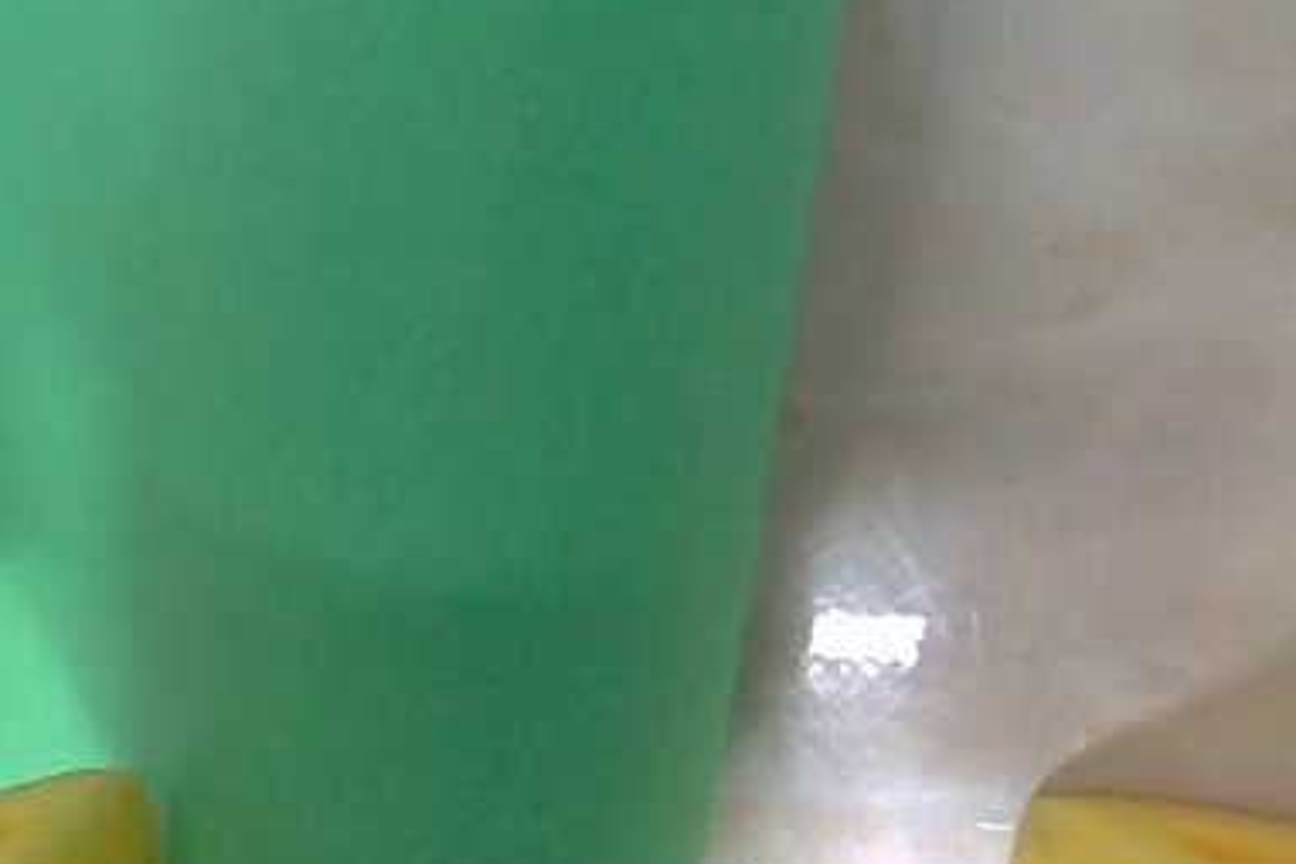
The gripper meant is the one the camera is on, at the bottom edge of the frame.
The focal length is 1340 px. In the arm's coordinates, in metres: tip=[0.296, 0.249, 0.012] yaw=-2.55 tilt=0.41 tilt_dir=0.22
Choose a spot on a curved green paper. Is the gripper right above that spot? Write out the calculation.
Curved green paper: at (328, 178)
Going straight down, the gripper lands at: (605, 832)
Gap right in the picture: about -0.015 m
Gap up in the picture: about 0.046 m
Picture right, in the arm's axes = (cos(yaw), sin(yaw)) = (cos(-2.55), sin(-2.55)) = (-0.830, -0.558)
Picture up, in the arm's axes = (-sin(yaw), cos(yaw)) = (0.558, -0.830)
Move = gap right * picture right + gap up * picture up = -0.015 * (-0.830, -0.558) + 0.046 * (0.558, -0.830) = (0.038, -0.030) m
New position = tip + move = (0.296, 0.249) + (0.038, -0.030) = (0.334, 0.219) m
Distance to move = sqrt(0.038^2 + (-0.030)^2) = 0.048 m
Lined up (within 0.02 m)? 0.048 >= 0.02, so no
